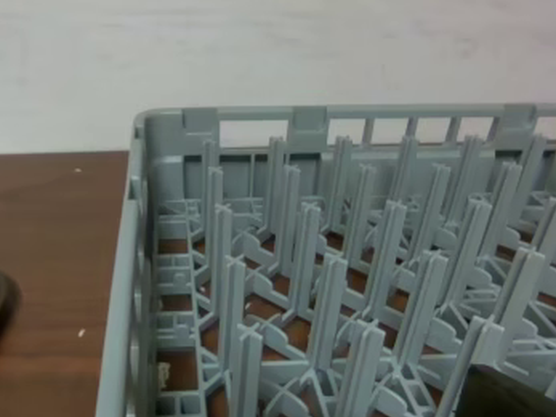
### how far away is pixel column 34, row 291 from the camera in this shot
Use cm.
36.0 cm.

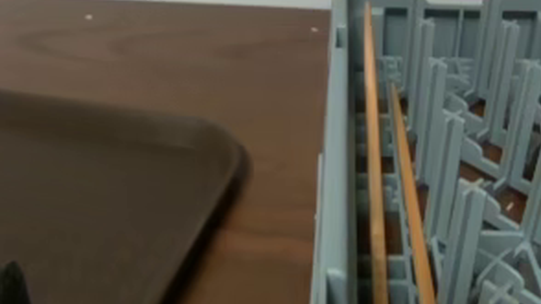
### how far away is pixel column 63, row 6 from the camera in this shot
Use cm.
63.2 cm.

